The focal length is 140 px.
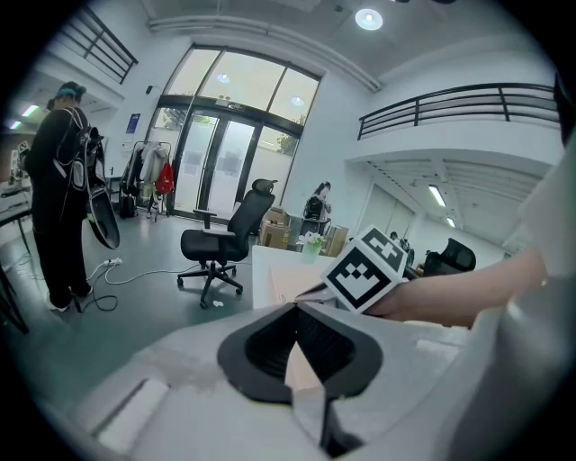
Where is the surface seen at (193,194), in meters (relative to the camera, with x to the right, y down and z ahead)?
(-2.073, -0.847, 2.451)

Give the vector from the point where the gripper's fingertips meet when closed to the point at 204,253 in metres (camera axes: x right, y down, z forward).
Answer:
(-0.623, 0.086, 0.749)

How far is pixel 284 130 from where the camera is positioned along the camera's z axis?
2501 mm

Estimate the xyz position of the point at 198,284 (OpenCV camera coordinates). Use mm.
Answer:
(-889, 489, 1100)

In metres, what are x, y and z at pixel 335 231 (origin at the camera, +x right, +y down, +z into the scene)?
(0.909, -0.042, 2.752)

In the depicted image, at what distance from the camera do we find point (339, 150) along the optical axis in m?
2.745

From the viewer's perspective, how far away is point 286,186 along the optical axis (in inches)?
113.91

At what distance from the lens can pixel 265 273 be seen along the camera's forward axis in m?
0.431

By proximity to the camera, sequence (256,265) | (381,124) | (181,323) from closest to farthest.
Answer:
1. (256,265)
2. (181,323)
3. (381,124)

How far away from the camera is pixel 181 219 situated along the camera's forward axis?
236.7 centimetres

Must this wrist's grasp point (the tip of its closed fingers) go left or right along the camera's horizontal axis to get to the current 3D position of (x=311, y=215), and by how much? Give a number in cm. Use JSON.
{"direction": "right", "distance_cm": 32.0}

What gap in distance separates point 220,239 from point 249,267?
2.914 ft

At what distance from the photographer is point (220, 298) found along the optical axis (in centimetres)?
106.4

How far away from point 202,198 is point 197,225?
2.001 ft

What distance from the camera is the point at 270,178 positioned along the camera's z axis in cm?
282.8

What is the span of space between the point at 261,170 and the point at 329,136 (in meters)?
1.717

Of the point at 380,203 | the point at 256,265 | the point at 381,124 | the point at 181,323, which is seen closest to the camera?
the point at 256,265

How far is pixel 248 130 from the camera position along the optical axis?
7.703 feet

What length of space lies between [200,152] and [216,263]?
2.387m

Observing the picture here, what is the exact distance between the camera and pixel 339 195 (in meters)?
3.120

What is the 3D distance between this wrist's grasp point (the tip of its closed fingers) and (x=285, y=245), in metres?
2.270

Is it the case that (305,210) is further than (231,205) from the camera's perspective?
No

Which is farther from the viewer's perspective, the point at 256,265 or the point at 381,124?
the point at 381,124

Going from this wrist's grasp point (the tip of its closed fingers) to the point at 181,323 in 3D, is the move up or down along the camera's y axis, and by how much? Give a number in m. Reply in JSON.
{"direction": "down", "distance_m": 0.589}

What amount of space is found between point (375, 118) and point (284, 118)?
6.546 ft

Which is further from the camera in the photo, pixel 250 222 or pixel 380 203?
pixel 380 203

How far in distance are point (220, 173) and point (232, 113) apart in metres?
1.292
